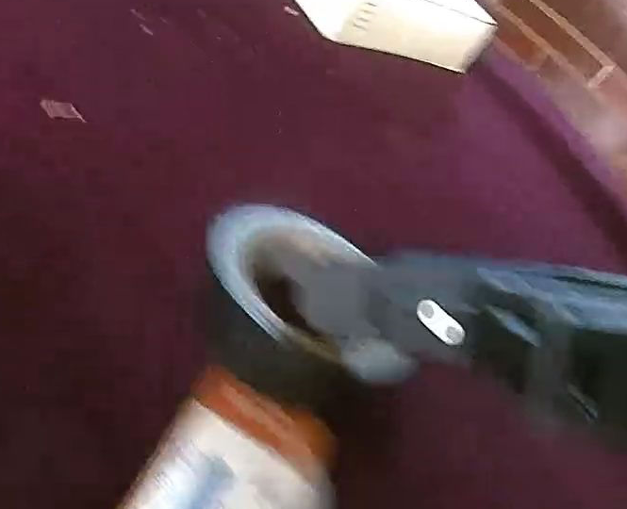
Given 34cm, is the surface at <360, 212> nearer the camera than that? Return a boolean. True
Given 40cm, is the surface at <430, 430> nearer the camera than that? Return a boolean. True
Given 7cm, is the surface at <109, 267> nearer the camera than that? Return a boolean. False
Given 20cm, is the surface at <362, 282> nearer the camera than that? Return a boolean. True
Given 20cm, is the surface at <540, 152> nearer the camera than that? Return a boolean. False
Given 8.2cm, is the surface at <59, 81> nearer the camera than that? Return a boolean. False
